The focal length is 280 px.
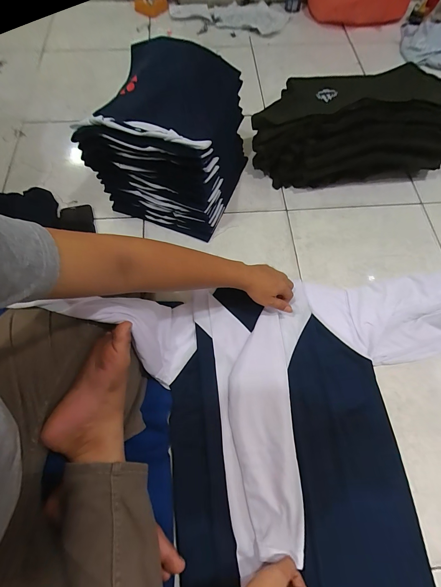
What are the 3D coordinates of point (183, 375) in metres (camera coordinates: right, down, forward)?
(-0.079, 0.178, 0.610)

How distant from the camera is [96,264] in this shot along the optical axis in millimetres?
378

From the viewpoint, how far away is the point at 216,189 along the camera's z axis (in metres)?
0.730

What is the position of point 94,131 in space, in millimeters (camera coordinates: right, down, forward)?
(-260, -333, 577)

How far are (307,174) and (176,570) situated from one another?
0.934m

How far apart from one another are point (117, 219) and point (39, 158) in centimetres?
38.4

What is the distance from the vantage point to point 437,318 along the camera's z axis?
0.681 m

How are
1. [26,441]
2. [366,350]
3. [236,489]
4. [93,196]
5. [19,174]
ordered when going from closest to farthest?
1. [26,441]
2. [236,489]
3. [366,350]
4. [93,196]
5. [19,174]

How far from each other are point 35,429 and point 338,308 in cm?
65.7

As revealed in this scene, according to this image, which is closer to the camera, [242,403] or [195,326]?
[242,403]

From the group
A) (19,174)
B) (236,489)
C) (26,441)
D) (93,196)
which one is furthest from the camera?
(19,174)

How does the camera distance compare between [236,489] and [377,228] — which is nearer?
[236,489]

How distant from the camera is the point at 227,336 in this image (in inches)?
24.98

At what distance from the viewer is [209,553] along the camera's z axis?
0.490 meters

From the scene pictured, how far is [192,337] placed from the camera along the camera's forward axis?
0.645 metres

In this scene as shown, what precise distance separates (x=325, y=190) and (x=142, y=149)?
545 millimetres

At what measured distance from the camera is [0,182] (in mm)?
907

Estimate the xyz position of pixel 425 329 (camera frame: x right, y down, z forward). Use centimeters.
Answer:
(49.2, 8.6, 67.3)

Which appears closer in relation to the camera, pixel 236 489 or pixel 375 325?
pixel 236 489

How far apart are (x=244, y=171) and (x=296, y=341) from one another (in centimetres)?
54.9

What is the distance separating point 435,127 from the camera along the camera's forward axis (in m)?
0.769

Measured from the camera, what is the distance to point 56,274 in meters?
0.332

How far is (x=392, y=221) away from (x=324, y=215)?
0.200m
